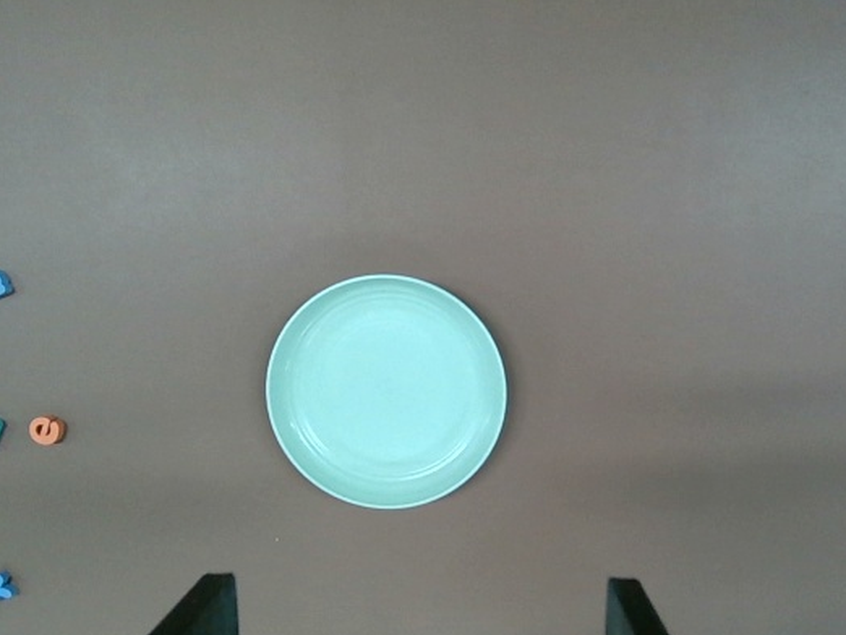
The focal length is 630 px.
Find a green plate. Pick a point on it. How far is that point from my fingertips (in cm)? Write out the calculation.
Where the fingertips would meet: pixel (428, 592), depth ≈ 16.4 cm
Green plate: pixel (388, 389), depth ≈ 53.5 cm
Forward = object depth - fingertip depth = 53.5 - 16.4 = 37.1 cm
Right of the fingertips ≈ -5.8 cm
Down from the fingertips ≈ -3.8 cm
Distance = sqrt(forward^2 + right^2 + down^2) = sqrt(37.1^2 + (-5.8)^2 + (-3.8)^2) = 37.7 cm
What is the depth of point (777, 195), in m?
0.508
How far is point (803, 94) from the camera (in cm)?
49.5
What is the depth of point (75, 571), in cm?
57.7
